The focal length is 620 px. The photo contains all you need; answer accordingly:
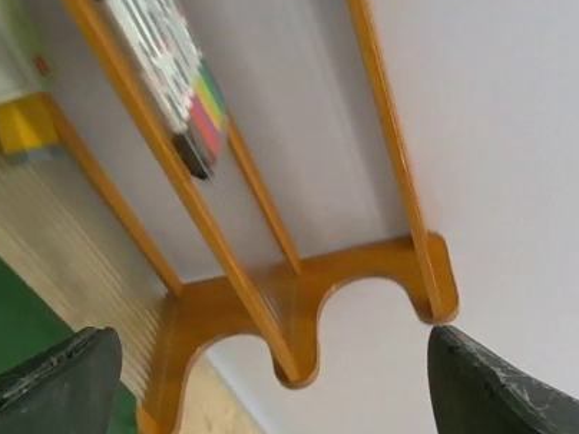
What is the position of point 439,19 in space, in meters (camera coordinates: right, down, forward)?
(0.114, -0.150, 0.471)

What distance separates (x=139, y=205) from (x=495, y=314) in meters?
0.424

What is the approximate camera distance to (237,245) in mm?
638

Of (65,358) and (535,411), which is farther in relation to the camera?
(65,358)

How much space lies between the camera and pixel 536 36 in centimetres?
47.8

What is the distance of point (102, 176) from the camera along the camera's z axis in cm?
57.6

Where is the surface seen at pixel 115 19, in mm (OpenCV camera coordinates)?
(-95, -107, 340)

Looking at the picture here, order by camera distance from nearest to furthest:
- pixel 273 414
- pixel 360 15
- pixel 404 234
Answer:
1. pixel 360 15
2. pixel 404 234
3. pixel 273 414

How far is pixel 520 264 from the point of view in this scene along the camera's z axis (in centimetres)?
65.7

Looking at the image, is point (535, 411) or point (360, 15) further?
point (360, 15)

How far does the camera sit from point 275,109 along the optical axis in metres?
0.529

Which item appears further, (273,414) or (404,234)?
(273,414)

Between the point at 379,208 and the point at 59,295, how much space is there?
0.302m

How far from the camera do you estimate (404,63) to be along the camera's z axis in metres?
0.497

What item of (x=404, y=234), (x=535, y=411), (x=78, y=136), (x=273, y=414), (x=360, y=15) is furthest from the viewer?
(x=273, y=414)

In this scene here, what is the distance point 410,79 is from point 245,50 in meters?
0.136

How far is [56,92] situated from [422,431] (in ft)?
2.343

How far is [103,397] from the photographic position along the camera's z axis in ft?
0.442

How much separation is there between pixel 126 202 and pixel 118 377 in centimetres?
47.8

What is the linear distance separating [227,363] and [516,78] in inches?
19.94

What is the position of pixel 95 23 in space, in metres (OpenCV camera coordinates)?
(-0.102, -0.101, 0.328)

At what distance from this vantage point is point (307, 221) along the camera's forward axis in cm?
61.9

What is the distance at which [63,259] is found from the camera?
51.7 cm
